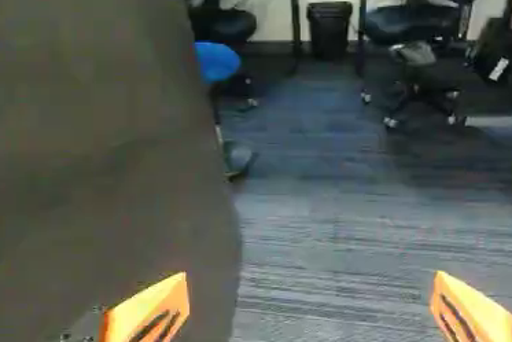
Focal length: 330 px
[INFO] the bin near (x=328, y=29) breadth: 0.31 m
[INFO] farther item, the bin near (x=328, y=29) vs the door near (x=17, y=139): The bin
